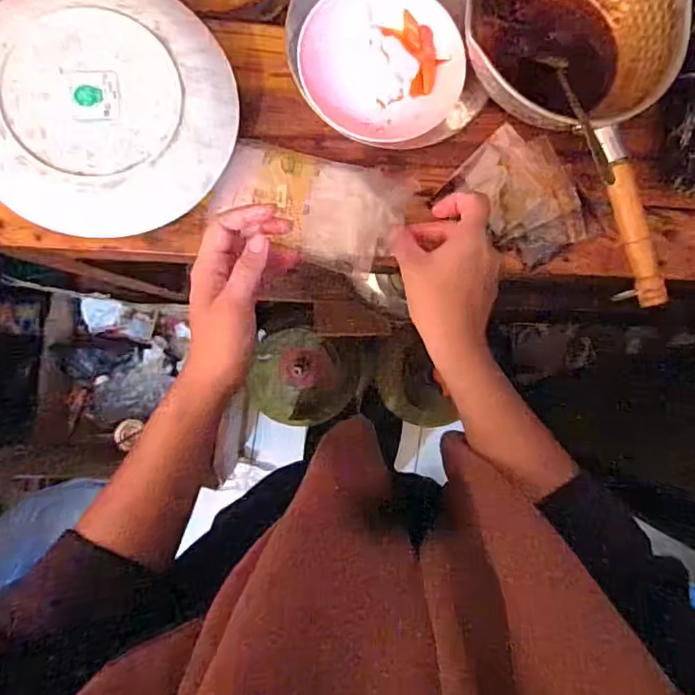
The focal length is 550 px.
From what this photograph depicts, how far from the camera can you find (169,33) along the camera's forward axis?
0.418 m

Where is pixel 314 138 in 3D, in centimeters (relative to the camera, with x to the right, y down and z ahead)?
(-2.7, -18.3, 47.6)

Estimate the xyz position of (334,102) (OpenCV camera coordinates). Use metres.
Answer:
(-0.009, -0.211, 0.467)

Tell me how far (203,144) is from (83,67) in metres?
0.098

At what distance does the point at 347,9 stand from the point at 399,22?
0.150 ft

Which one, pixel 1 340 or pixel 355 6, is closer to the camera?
pixel 355 6

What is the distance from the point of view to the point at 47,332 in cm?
128.6

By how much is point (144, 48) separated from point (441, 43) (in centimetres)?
23.8

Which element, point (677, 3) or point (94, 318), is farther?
point (94, 318)

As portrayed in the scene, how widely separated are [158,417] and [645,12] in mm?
519

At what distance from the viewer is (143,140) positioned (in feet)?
1.363

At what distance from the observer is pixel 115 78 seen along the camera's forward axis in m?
0.413

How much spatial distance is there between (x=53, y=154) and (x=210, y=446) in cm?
23.8

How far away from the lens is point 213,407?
0.394 meters

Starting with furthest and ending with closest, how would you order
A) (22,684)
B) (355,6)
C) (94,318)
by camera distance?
(94,318), (355,6), (22,684)

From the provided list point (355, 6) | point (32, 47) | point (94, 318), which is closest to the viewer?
point (32, 47)

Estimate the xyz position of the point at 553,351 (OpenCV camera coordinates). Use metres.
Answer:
(0.305, 0.004, 0.785)

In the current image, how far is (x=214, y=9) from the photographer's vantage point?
48.0cm

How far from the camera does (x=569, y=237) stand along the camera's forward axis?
1.531 feet

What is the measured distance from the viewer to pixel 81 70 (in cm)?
41.2

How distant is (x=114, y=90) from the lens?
414 millimetres

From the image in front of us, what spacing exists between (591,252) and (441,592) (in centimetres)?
34.7

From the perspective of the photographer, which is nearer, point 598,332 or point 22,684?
point 22,684
